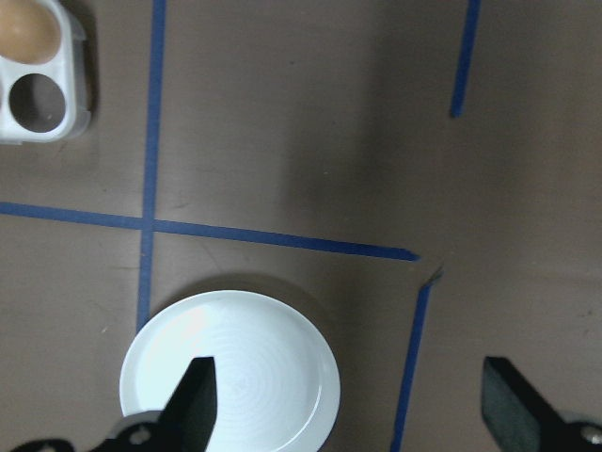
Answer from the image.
pixel column 37, row 132 depth	32.0 cm
depth reading for pixel column 444, row 413	40.6 cm
pixel column 40, row 314 camera range	36.4 cm
